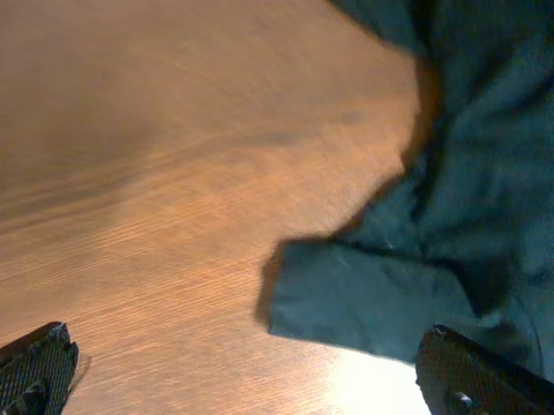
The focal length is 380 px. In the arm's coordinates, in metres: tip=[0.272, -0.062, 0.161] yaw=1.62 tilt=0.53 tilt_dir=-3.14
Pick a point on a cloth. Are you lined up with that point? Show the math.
Cloth: pixel (447, 261)
Going straight down, the gripper lands at: (238, 280)
Offset right in the picture ≈ 0.142 m
Offset up in the picture ≈ 0.015 m
Picture right, in the arm's axes = (cos(yaw), sin(yaw)) = (cos(1.62), sin(1.62)) = (-0.049, 0.999)
Picture up, in the arm's axes = (-sin(yaw), cos(yaw)) = (-0.999, -0.049)
Move = offset right × picture right + offset up × picture up = 0.142 × (-0.049, 0.999) + 0.015 × (-0.999, -0.049) = (-0.022, 0.141) m
New position = tip + move = (0.272, -0.062) + (-0.022, 0.141) = (0.250, 0.079) m
Distance to move = √((-0.022)² + 0.141²) = 0.143 m
Lined up (within 0.02 m)? 0.143 ≥ 0.02, so no
